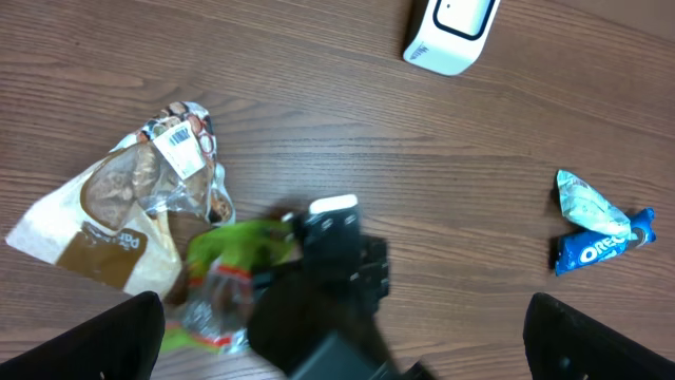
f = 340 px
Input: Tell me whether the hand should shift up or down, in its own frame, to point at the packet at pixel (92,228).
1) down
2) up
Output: 1
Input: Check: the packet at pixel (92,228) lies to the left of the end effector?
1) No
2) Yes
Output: 2
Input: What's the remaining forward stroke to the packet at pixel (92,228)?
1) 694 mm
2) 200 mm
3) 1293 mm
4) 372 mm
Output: 2
